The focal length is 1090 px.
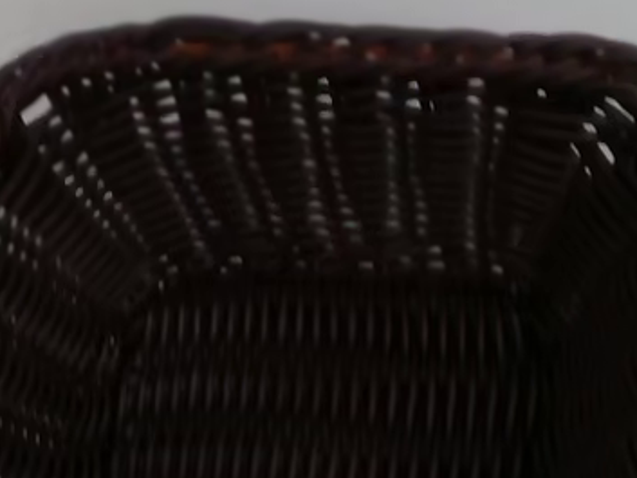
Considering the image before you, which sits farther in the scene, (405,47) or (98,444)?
(98,444)

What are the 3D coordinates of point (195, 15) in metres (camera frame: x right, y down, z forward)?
(-0.049, -0.089, 0.436)

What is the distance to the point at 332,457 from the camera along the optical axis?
328 mm

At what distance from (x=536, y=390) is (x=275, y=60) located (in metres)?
0.127

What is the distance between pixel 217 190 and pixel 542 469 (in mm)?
126

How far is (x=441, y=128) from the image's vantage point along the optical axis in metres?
0.298

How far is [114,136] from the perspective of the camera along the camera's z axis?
0.316 metres

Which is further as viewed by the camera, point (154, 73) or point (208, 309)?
point (208, 309)

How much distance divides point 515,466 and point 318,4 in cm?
20.8

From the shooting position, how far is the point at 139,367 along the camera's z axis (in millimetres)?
354

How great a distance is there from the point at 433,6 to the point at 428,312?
0.458ft

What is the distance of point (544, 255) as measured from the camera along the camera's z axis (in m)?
0.327

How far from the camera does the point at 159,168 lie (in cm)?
32.6

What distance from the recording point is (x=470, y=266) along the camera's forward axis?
0.344m

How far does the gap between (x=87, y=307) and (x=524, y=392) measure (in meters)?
0.136

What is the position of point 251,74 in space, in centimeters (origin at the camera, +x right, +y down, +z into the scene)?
(-1.8, -4.4, 29.5)

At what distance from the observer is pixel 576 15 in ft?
1.343

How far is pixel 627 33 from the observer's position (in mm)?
400

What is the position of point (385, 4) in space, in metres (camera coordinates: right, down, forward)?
(0.026, -0.092, 0.432)

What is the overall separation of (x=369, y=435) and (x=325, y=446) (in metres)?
0.014
